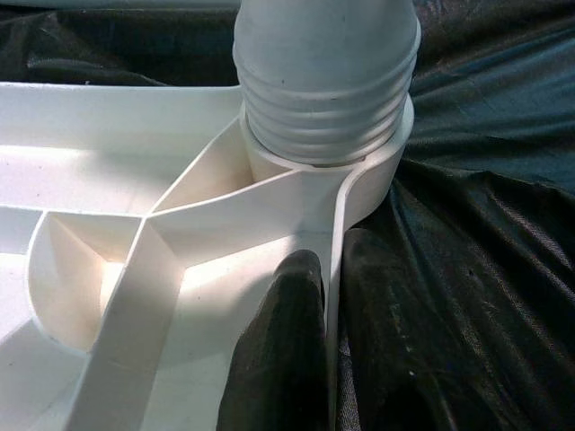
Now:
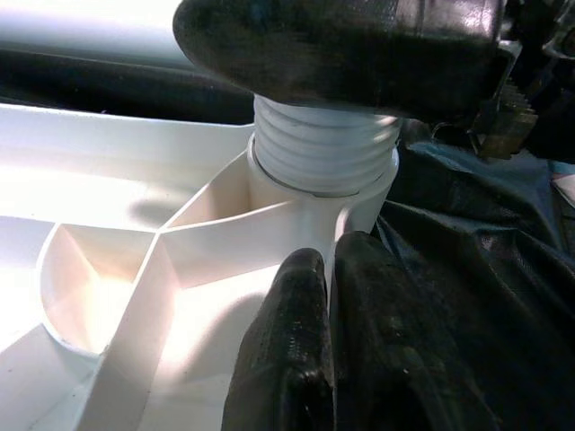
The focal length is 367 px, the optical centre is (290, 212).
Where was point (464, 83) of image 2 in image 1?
moved
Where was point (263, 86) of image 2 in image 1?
moved
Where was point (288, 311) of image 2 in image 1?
on the gripper
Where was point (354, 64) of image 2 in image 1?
moved
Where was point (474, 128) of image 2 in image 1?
moved
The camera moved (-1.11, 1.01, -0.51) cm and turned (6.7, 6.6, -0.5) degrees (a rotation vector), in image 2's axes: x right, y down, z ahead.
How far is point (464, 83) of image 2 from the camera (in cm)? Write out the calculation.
Match in image 1: it moved, so can't triangulate
Depth ≈ 7.2 cm
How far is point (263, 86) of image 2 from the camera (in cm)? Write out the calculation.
Match in image 1: it moved, so can't triangulate
Depth ≈ 7.7 cm
